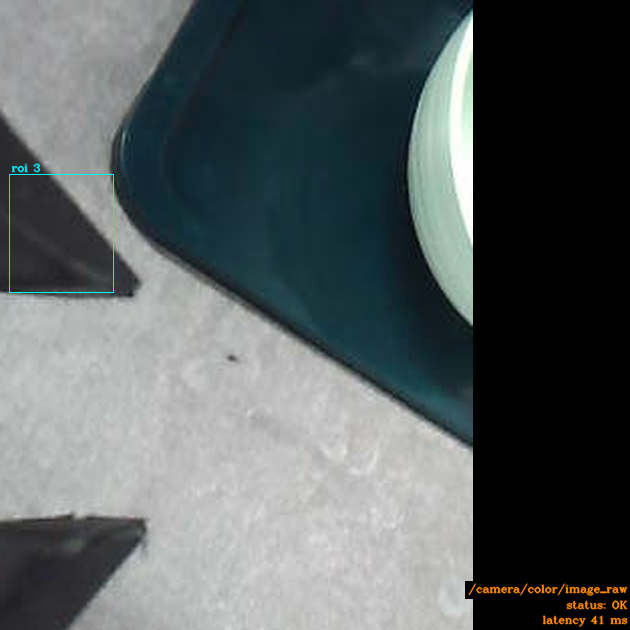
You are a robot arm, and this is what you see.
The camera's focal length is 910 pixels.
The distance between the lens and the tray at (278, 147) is 29.2 cm.
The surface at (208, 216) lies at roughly 27.8 cm from the camera.
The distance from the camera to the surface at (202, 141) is 28.1 cm.
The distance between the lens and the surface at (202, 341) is 27.8 cm.
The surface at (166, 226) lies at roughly 26.9 cm from the camera.
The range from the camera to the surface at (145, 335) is 27.1 cm.
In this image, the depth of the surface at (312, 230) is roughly 29.3 cm.
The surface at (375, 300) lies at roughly 30.0 cm from the camera.
